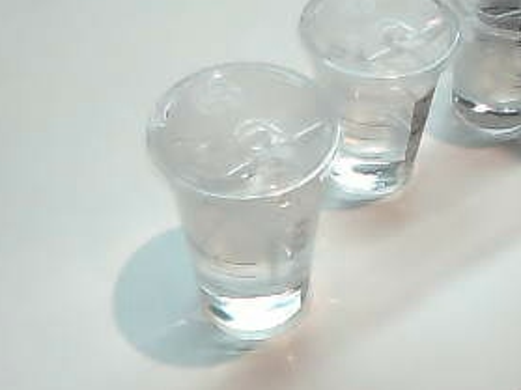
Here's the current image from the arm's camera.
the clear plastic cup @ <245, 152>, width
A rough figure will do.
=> The clear plastic cup @ <245, 152> measures 8 cm across.
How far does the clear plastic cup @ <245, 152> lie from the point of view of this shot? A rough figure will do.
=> In this image, the depth of the clear plastic cup @ <245, 152> is roughly 40 cm.
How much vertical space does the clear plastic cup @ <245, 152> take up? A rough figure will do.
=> In this pose, the height of the clear plastic cup @ <245, 152> is 15 cm.
